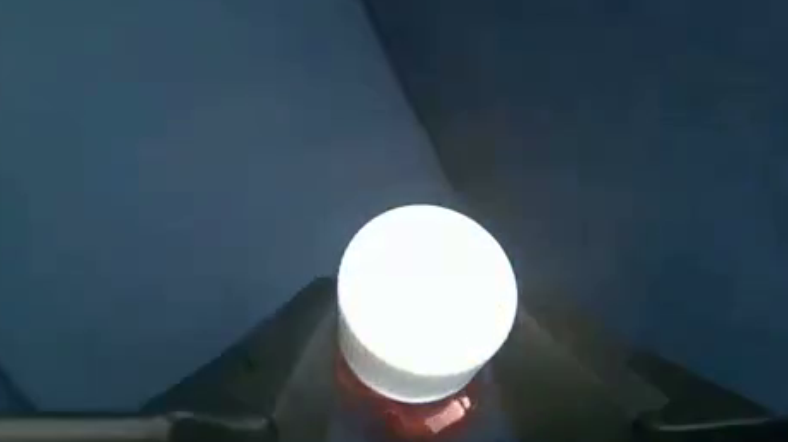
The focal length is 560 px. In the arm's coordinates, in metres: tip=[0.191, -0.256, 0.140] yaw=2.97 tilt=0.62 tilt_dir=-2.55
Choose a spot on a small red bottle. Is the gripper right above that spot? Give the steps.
Small red bottle: at (422, 310)
Going straight down, the gripper lands at: (237, 263)
Offset right in the image ≈ -0.011 m (measured parallel to the ground, though from here the point appears right of the landing spot)
Offset up in the image ≈ 0.000 m
Image right, in the arm's axes = (cos(yaw), sin(yaw)) = (cos(2.97), sin(2.97)) = (-0.985, 0.171)
Image up, in the arm's axes = (-sin(yaw), cos(yaw)) = (-0.171, -0.985)
Move = offset right × image right + offset up × image up = -0.011 × (-0.985, 0.171) + 0.000 × (-0.171, -0.985) = (0.011, -0.002) m
Goal = tip + move = (0.191, -0.256) + (0.011, -0.002) = (0.202, -0.258) m
Distance to move = √(0.011² + (-0.002)²) = 0.011 m
Lined up (within 0.02 m)? 0.011 < 0.02, so yes
